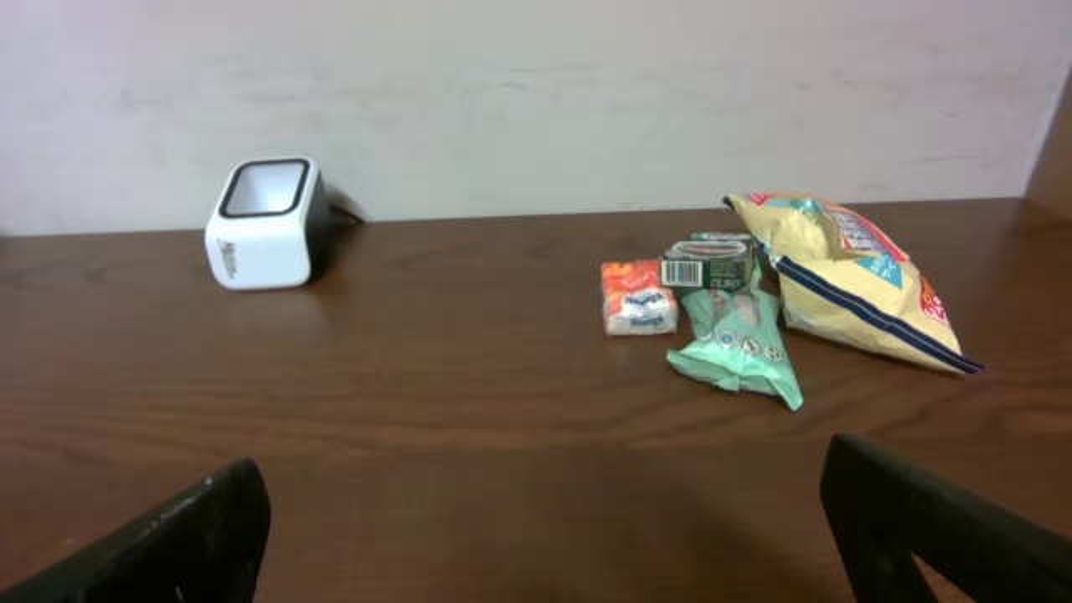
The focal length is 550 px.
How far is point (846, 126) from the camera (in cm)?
56.7
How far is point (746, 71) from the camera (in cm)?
53.7
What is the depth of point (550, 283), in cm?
48.6
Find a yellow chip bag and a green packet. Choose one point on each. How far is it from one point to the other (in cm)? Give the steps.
Yellow chip bag: pixel (861, 300), depth ~ 34.8 cm
Green packet: pixel (734, 359), depth ~ 33.8 cm
Gap across the image ~ 9.4 cm
Depth gap = 34.8 - 33.8 = 1.0 cm
Total distance = sqrt(gap across the image**2 + depth gap**2) = sqrt(9.4**2 + 1.0**2) = 9.5 cm
